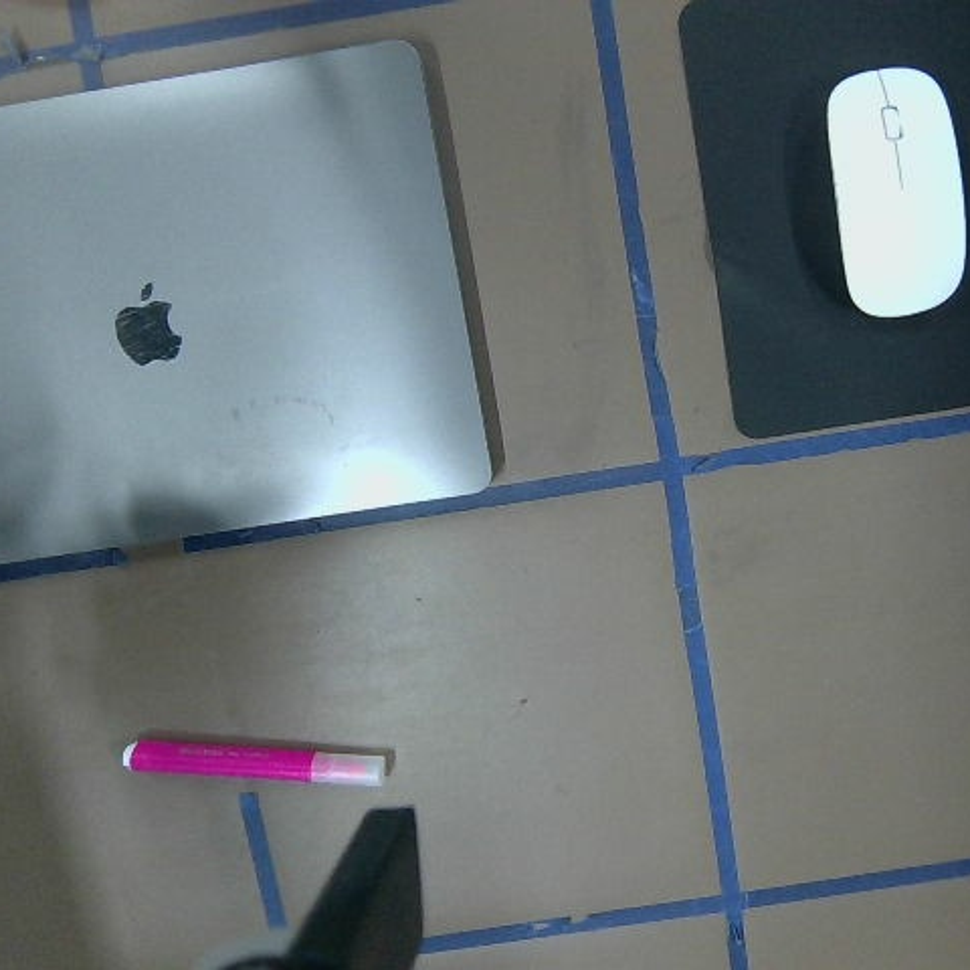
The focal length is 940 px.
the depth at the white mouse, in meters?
0.423 m
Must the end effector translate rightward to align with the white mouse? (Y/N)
Y
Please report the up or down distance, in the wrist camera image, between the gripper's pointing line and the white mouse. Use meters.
0.176 m up
